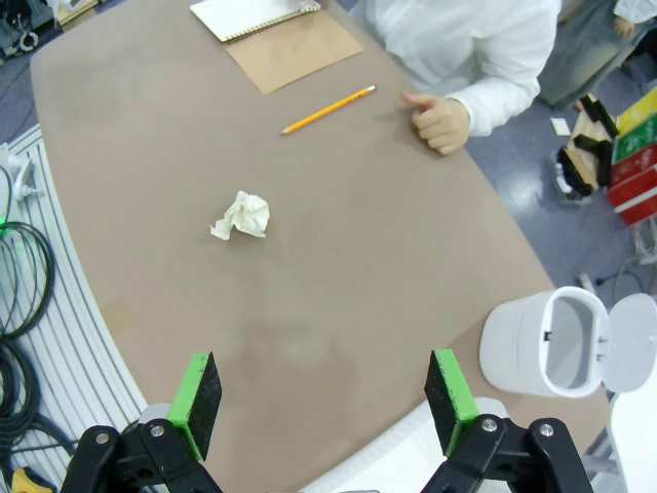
Where along the depth axis is pixel 59,447, counting from the camera?
47.4 centimetres

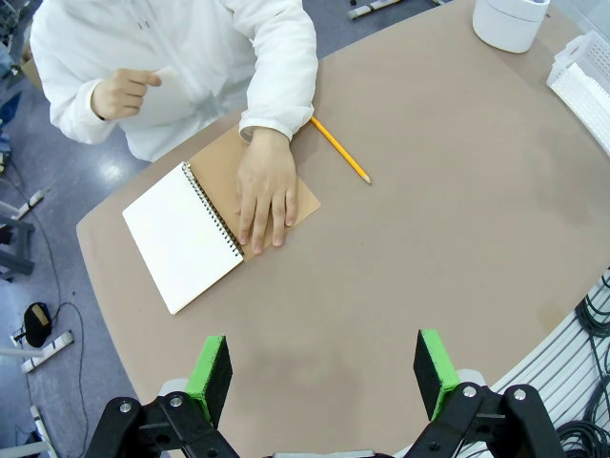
Where along the depth axis is the open spiral notebook at pixel 186,236, counting from the camera?
51.5 centimetres

